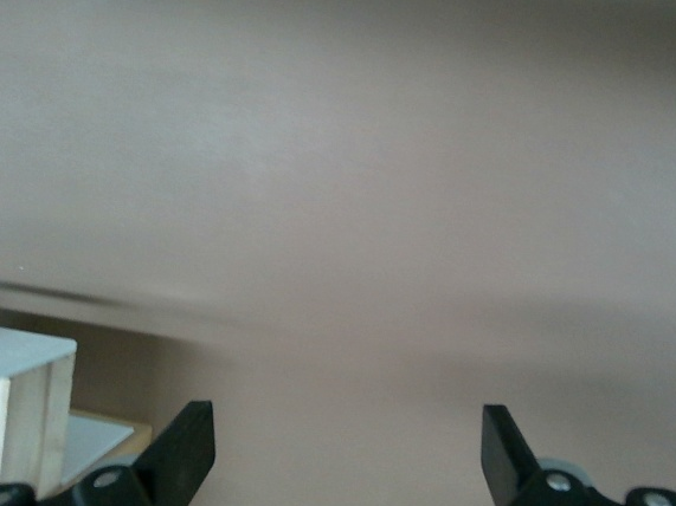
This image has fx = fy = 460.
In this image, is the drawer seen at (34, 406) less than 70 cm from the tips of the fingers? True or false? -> true
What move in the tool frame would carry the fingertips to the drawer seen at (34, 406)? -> 25.2 cm left; 8.2 cm down; 17.7 cm forward
